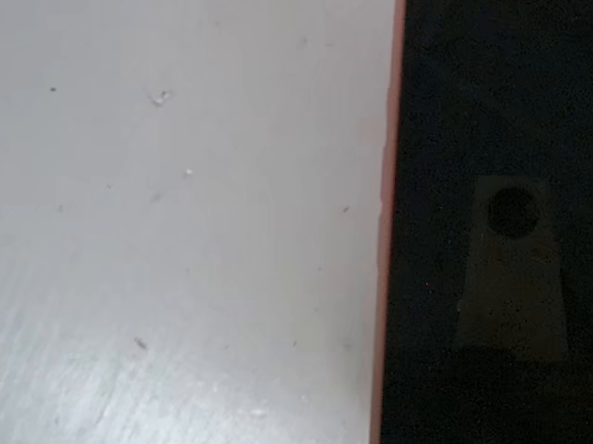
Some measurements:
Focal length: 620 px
### Give me the depth of the spot at (582, 280).
124 millimeters

### Depth check: which is nearer the camera, the spot at (415, 362) or the spot at (107, 67)?
The spot at (415, 362)

### Could you estimate how far the spot at (60, 268) is from the camera?
162 millimeters

### I'm wondering how far the spot at (514, 174) is from the spot at (107, 67).
96 millimeters

### Tell me the distance from the viewpoint to the spot at (277, 330).
147 millimeters

### Is it the spot at (514, 174) or the spot at (65, 269) that's closer to the camera?
The spot at (514, 174)

